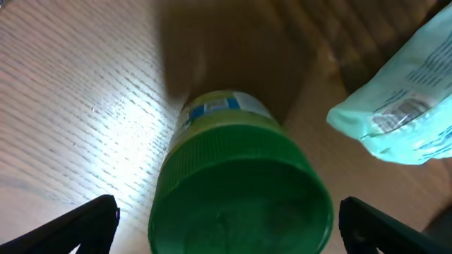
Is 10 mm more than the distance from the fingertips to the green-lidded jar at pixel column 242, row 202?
No.
